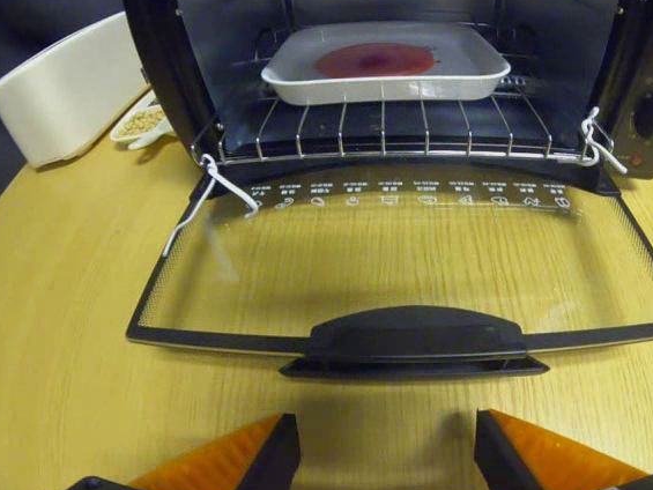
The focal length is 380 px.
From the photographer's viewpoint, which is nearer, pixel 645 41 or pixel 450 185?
pixel 645 41

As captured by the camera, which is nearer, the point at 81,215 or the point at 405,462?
the point at 405,462

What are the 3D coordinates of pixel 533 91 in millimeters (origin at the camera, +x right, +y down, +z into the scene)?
(164, -150, 256)

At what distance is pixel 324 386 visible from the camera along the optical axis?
17.7 centimetres

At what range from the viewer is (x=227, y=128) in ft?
0.766

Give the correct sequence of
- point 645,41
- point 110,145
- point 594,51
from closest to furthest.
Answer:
point 645,41
point 594,51
point 110,145

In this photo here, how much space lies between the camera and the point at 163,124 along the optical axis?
1.073 ft

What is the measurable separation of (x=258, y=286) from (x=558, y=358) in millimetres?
171

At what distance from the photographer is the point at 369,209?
241 millimetres

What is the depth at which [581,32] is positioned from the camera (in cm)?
16.8

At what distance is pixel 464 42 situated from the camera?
23.2 cm

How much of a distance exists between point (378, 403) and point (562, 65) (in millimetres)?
288

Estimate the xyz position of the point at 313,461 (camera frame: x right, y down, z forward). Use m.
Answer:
(-0.010, 0.117, 0.153)

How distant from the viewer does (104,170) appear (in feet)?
1.108

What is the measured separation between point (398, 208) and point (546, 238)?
0.098m

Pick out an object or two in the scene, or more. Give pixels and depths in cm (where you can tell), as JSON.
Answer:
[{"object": "counter", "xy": [31, 346]}, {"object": "white tray", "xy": [388, 82], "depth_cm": 18.8}, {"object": "white box", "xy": [68, 89]}, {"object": "wire rack", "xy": [388, 132]}]

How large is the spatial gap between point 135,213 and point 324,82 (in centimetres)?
18.7

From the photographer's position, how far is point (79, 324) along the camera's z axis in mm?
222
